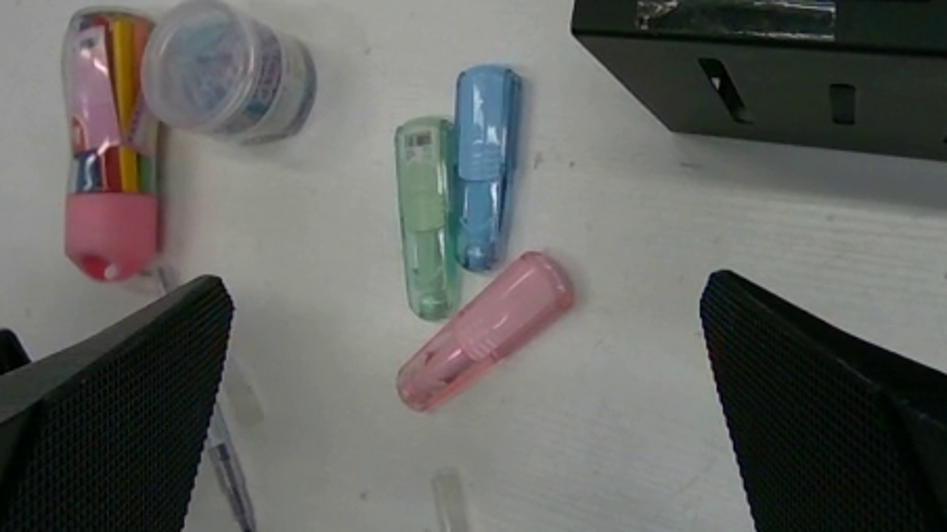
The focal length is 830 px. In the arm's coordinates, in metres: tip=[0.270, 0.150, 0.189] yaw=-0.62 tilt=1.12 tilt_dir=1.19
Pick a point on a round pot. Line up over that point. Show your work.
Round pot: pixel (229, 68)
Spot straight below the gripper: (679, 301)
Gap right in the image ≈ -0.176 m
Gap up in the image ≈ 0.100 m
Image right, in the arm's axes = (cos(yaw), sin(yaw)) = (cos(-0.62), sin(-0.62)) = (0.814, -0.581)
Image up, in the arm's axes = (-sin(yaw), cos(yaw)) = (0.581, 0.814)
Move = gap right · image right + gap up · image up = -0.176 · (0.814, -0.581) + 0.100 · (0.581, 0.814) = (-0.085, 0.184) m
Goal = tip + move = (0.270, 0.150) + (-0.085, 0.184) = (0.185, 0.334) m
Length of the move = √((-0.085)² + 0.184²) = 0.203 m
Lined up before the move (within 0.02 m)? 0.203 ≥ 0.02, so no
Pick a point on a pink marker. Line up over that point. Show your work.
Pink marker: pixel (489, 327)
Spot straight below the gripper: (679, 301)
Gap right in the image ≈ -0.072 m
Gap up in the image ≈ -0.010 m
Image right, in the arm's axes = (cos(yaw), sin(yaw)) = (cos(-0.62), sin(-0.62)) = (0.814, -0.581)
Image up, in the arm's axes = (-sin(yaw), cos(yaw)) = (0.581, 0.814)
Move = gap right · image right + gap up · image up = -0.072 · (0.814, -0.581) + (-0.010) · (0.581, 0.814) = (-0.064, 0.034) m
Goal = tip + move = (0.270, 0.150) + (-0.064, 0.034) = (0.206, 0.184) m
Length of the move = √((-0.064)² + 0.034²) = 0.072 m
Lined up before the move (within 0.02 m)? 0.072 ≥ 0.02, so no
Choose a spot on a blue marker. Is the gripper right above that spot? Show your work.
Blue marker: pixel (489, 166)
Spot straight below the gripper: (679, 301)
Gap right in the image ≈ -0.072 m
Gap up in the image ≈ 0.054 m
Image right, in the arm's axes = (cos(yaw), sin(yaw)) = (cos(-0.62), sin(-0.62)) = (0.814, -0.581)
Image up, in the arm's axes = (-sin(yaw), cos(yaw)) = (0.581, 0.814)
Move = gap right · image right + gap up · image up = -0.072 · (0.814, -0.581) + 0.054 · (0.581, 0.814) = (-0.027, 0.086) m
Goal = tip + move = (0.270, 0.150) + (-0.027, 0.086) = (0.243, 0.236) m
Length of the move = √((-0.027)² + 0.086²) = 0.090 m
Lined up (within 0.02 m)? 0.090 ≥ 0.02, so no
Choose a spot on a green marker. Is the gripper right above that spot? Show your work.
Green marker: pixel (426, 218)
Spot straight below the gripper: (679, 301)
Gap right in the image ≈ -0.101 m
Gap up in the image ≈ 0.035 m
Image right, in the arm's axes = (cos(yaw), sin(yaw)) = (cos(-0.62), sin(-0.62)) = (0.814, -0.581)
Image up, in the arm's axes = (-sin(yaw), cos(yaw)) = (0.581, 0.814)
Move = gap right · image right + gap up · image up = -0.101 · (0.814, -0.581) + 0.035 · (0.581, 0.814) = (-0.062, 0.087) m
Goal = tip + move = (0.270, 0.150) + (-0.062, 0.087) = (0.208, 0.237) m
Length of the move = √((-0.062)² + 0.087²) = 0.107 m
Lined up (within 0.02 m)? 0.107 ≥ 0.02, so no
